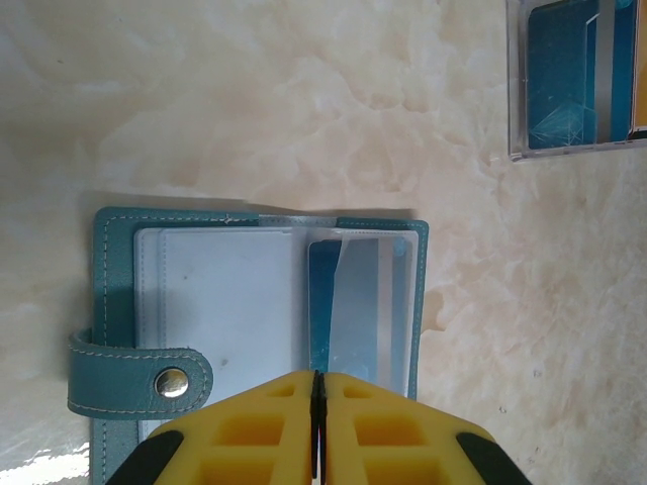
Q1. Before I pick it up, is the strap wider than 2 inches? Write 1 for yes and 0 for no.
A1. 0

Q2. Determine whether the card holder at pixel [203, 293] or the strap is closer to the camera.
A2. The strap

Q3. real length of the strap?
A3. ~1.6 inches

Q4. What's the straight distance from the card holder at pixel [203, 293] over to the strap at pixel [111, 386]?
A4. ~1.7 inches

